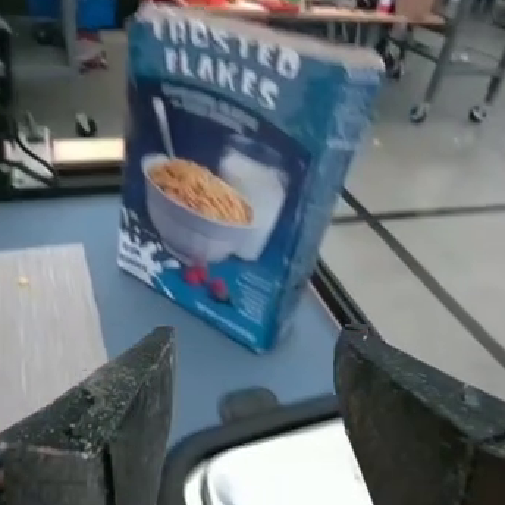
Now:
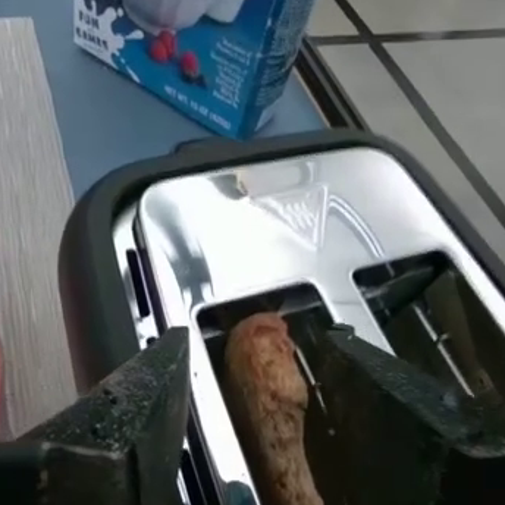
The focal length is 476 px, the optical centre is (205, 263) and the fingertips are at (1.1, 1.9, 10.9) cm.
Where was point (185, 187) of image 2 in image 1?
[235, 458]
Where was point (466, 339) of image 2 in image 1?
out of view
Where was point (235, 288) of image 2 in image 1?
out of view
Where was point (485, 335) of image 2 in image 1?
out of view
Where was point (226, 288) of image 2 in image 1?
out of view
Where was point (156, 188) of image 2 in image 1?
[216, 463]
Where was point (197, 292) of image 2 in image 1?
out of view
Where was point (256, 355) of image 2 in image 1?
out of view
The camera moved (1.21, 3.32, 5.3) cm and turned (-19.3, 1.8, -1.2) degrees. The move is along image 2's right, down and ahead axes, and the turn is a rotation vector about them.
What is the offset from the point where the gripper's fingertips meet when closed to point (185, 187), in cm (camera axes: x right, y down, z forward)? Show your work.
Same point in image 1: (235, 458)
Lens distortion: small
With the camera's turn undone = (235, 458) rotated by (19.3, -1.8, 1.2) degrees = (216, 288)
Parallax in y = 288 - 187 = 101 px
Pixels from centre = 288 - 263 = 25 px
Depth = (focal length * move down - pixels from centre * move ahead) / parallax = (476 * 3.32 - 25 * 5.3) / 101 = (1580.32 - 132.5) / 101 = 1447.82 / 101 = 14.3 cm
Right of the camera = (x - centre x) * depth / focal length = (185 - 205) * 14.3 / 476 = -0.6 cm
Down from the camera = (y - centre y) * depth / focal length = (187 - 263) * 14.3 / 476 = -2.3 cm
From the fingertips = (right, down, depth) - fingertips = (-0.6, -2.3, 14.3) - (1.1, 1.9, 10.9) = (-1.7, -4.2, 3.4) cm
Would the fingertips close on that exact spot? no
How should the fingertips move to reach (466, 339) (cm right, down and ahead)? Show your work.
Same point in image 1: out of view, so can't triangulate
Depth by eye ≈ 13.0 cm
Right of the camera = (x - centre x) * depth / focal length = (466 - 205) * 13.0 / 476 = 7.1 cm
Down from the camera = (y - centre y) * depth / focal length = (339 - 263) * 13.0 / 476 = 2.1 cm
From the fingertips = (right, down, depth) - fingertips = (7.1, 2.1, 13.0) - (1.1, 1.9, 10.9) = (6.0, 0.2, 2.1) cm
Would the fingertips close on that exact spot? no
